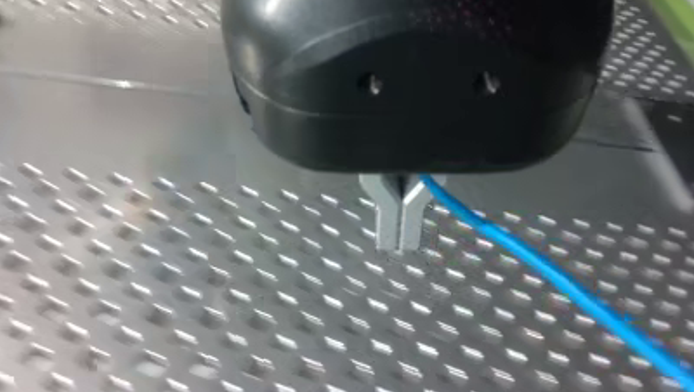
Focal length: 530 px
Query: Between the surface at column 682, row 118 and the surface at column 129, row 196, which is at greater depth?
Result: surface at column 682, row 118
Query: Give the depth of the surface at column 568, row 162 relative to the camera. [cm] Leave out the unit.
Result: 32.1
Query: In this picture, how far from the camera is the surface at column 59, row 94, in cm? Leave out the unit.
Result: 28.9
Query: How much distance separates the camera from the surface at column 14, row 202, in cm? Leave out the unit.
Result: 24.0
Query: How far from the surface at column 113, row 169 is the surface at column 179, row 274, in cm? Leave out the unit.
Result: 7.1
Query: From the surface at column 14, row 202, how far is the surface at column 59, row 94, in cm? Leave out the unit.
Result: 7.5
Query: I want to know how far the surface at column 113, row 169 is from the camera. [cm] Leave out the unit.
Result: 26.2
